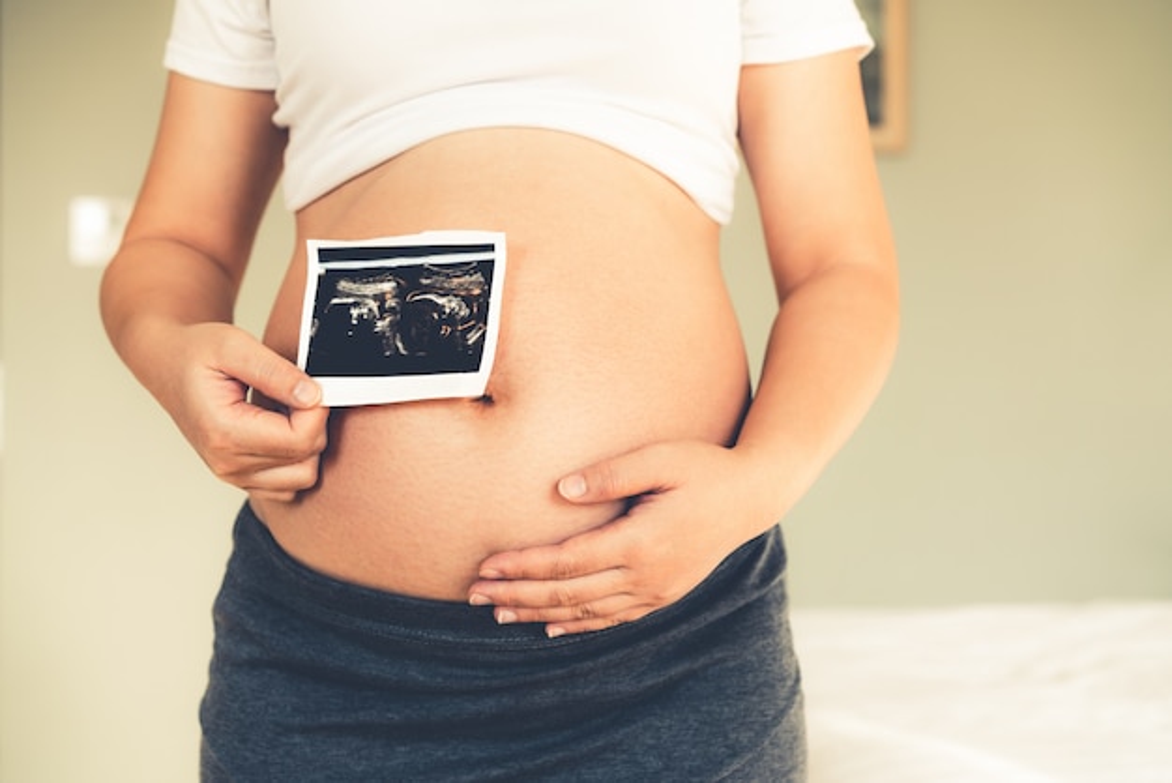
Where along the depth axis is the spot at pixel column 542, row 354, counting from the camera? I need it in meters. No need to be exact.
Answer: about 0.87 meters
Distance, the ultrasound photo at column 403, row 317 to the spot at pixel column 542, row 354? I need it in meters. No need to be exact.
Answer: about 0.08 meters
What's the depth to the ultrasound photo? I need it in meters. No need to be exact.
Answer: about 0.84 meters
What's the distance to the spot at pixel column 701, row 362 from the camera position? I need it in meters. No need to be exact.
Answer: about 0.90 meters
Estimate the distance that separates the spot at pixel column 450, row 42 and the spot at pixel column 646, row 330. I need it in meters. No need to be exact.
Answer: about 0.21 meters
